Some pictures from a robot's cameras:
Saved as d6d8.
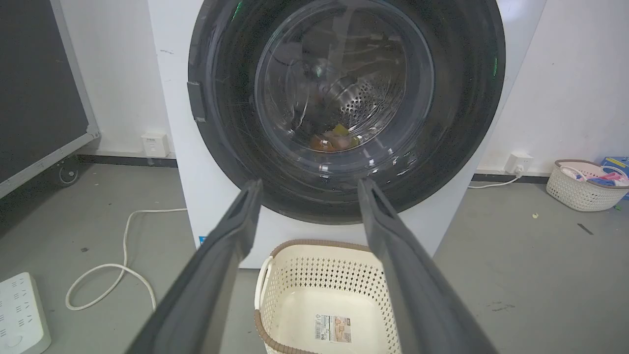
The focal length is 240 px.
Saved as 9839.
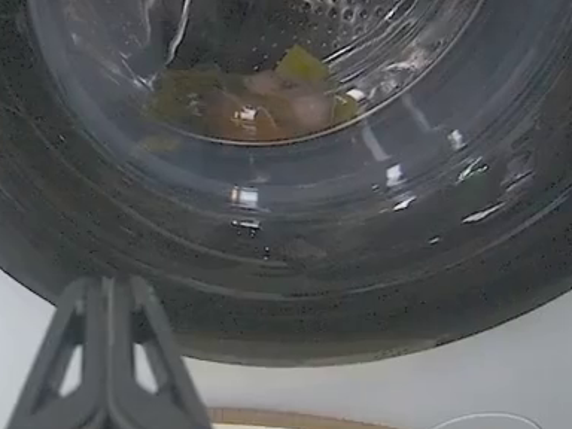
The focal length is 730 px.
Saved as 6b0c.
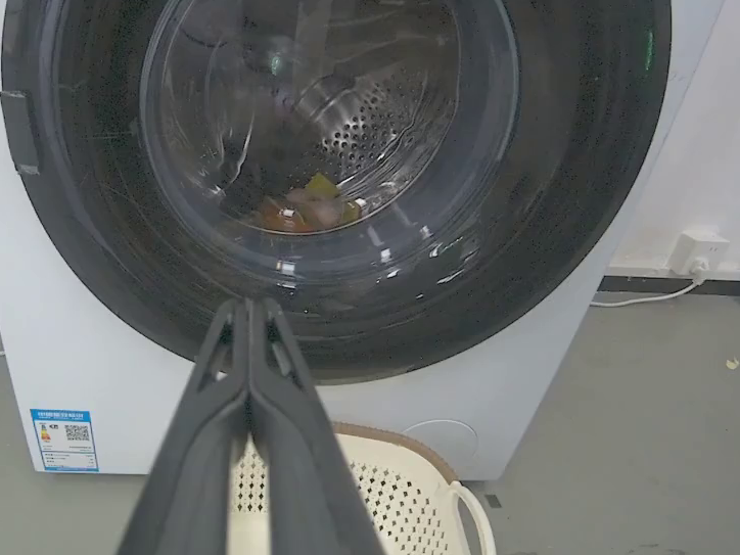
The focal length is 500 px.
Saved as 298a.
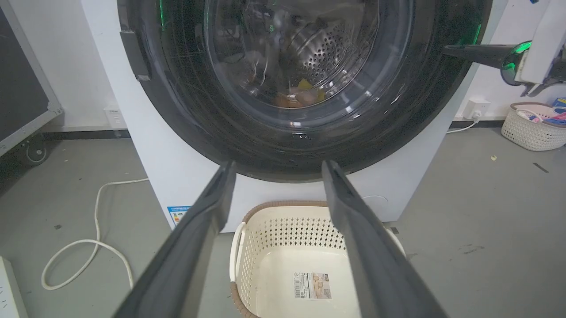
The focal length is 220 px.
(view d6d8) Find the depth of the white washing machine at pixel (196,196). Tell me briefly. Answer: About 20.0 inches from the camera.
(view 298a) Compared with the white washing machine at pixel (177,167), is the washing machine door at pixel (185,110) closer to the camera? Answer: Yes.
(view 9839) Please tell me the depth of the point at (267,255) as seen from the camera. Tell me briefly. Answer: Looks like 19.1 inches.
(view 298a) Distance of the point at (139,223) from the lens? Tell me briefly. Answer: Around 24.5 inches.
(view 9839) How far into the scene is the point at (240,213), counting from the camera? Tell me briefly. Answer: 19.8 inches from the camera.
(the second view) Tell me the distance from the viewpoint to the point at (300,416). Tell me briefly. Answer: Around 23.3 inches.
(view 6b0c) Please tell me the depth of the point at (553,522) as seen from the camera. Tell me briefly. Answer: 28.4 inches or so.
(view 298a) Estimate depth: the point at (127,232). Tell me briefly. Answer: The camera is 23.5 inches from the point at (127,232).
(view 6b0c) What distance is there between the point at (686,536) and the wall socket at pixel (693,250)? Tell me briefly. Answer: Looks like 28.9 inches.
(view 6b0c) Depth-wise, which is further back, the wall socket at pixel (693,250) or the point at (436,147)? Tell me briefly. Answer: The wall socket at pixel (693,250), I'd say.
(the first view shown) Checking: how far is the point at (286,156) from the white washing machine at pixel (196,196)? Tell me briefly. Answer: 8.4 inches
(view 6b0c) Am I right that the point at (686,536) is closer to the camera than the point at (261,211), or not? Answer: No.
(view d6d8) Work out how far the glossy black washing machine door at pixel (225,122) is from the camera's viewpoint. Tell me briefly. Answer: Looks like 16.0 inches.
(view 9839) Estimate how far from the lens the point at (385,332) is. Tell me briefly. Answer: Somewhere near 20.1 inches.
